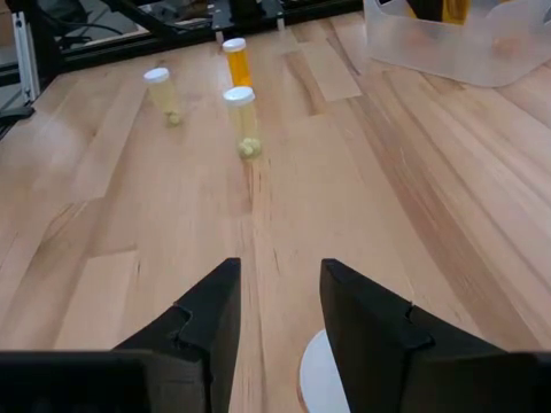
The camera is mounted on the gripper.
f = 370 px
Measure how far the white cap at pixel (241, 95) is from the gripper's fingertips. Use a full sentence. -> The Euclidean distance from the gripper fingertips to the white cap at pixel (241, 95) is 238 mm.
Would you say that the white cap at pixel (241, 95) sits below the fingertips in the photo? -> No.
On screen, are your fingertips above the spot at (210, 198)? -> No.
